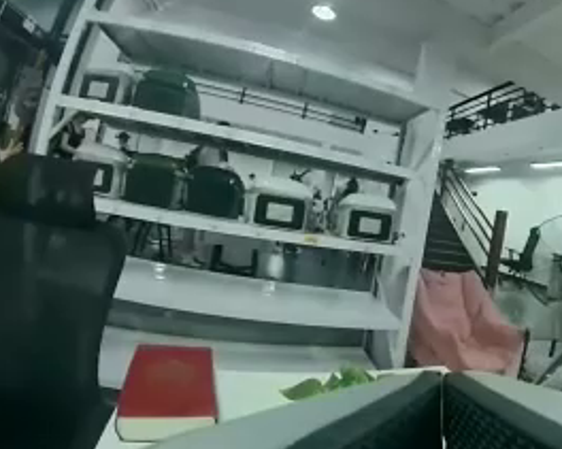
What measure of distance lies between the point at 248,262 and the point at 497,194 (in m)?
5.381

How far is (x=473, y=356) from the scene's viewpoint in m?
1.529

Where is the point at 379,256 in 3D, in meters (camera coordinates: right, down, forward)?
(0.676, 0.231, 2.227)

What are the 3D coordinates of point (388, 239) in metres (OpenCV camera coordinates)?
(0.557, 0.082, 1.671)

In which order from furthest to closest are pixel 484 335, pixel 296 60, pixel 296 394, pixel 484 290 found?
pixel 484 290 → pixel 484 335 → pixel 296 60 → pixel 296 394

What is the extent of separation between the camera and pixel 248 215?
163.2cm

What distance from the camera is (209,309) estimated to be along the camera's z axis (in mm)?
1662

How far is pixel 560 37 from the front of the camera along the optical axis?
1.679 metres

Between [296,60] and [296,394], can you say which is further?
[296,60]

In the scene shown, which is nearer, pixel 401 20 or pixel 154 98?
pixel 154 98

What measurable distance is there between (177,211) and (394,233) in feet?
3.829

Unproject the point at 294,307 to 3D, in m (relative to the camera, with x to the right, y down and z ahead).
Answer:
(0.060, 0.449, 1.811)

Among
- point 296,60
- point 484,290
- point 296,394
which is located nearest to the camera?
point 296,394

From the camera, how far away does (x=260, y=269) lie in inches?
154.80

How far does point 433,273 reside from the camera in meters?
2.047

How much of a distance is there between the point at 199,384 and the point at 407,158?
1936 mm

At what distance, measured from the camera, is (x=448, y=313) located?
6.332 ft

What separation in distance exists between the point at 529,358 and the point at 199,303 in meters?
1.915

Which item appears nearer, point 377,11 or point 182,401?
point 182,401

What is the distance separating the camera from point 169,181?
1.750 metres

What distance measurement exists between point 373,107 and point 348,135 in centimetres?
600.2

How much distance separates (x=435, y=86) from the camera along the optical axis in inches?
81.93

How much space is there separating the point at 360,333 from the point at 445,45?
235.7 cm
